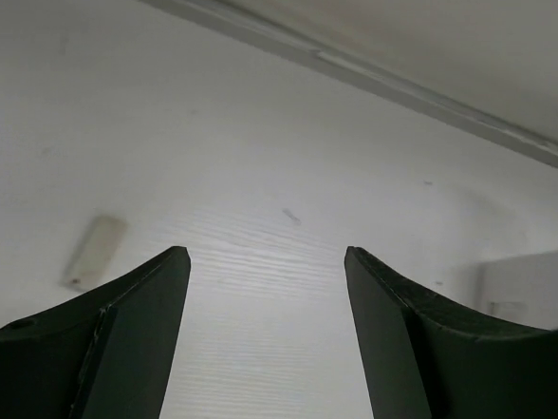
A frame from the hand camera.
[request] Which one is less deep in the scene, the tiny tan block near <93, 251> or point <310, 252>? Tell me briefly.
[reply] Should be the tiny tan block near <93, 251>.
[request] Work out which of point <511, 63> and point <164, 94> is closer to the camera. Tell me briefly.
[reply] Looks like point <164, 94>.
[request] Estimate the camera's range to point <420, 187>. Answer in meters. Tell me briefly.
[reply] About 0.417 meters from the camera.
